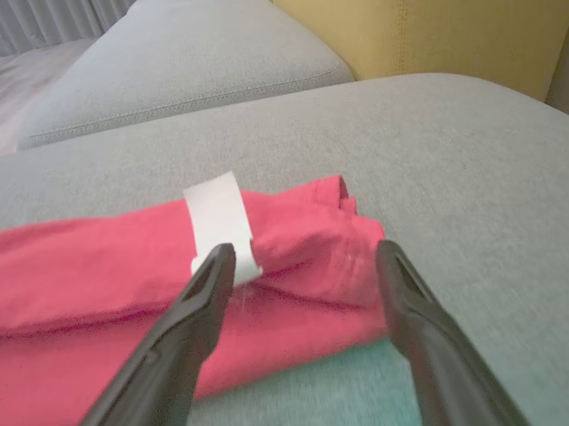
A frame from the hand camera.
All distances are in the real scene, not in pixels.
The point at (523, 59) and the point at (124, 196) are 58.9 cm apart.
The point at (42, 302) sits 16.1 cm from the camera.
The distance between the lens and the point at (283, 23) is 75.4 cm.
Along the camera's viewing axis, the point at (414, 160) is 23.8 cm out.
